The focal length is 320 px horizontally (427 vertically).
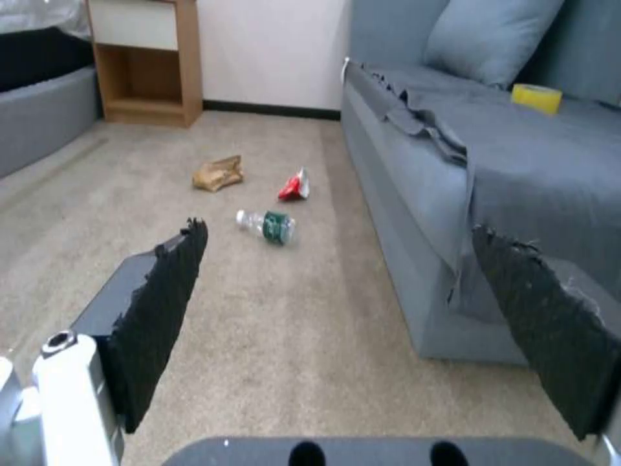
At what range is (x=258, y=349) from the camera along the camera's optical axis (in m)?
0.61

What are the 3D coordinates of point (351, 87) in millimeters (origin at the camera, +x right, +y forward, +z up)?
(168, 1309, 457)

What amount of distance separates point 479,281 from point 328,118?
1555mm

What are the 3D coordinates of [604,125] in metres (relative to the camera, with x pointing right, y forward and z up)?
(0.708, 0.759, 0.195)

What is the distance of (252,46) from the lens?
1763 millimetres

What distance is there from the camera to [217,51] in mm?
1763

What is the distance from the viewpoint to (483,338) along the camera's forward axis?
1.969 feet

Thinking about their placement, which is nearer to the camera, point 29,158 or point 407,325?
point 407,325

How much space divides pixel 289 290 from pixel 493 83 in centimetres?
89.5

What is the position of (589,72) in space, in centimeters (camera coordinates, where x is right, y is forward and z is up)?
(87.6, 98.8, 38.1)

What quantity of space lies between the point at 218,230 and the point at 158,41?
93.8 cm

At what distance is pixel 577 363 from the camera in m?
0.08

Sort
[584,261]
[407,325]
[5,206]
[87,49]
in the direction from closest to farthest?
[584,261]
[407,325]
[5,206]
[87,49]

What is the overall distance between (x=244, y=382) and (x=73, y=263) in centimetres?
51.2

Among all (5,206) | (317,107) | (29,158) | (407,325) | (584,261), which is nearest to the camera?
(584,261)

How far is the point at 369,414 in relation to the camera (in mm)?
532

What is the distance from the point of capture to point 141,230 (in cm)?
87.4

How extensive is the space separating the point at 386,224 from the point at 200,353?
51.4 centimetres

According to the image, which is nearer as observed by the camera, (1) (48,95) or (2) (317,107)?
(1) (48,95)

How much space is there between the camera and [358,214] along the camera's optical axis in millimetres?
1051

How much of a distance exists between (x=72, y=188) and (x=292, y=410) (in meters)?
0.95

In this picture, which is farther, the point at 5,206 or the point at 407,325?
the point at 5,206

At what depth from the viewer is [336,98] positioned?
187.5 centimetres
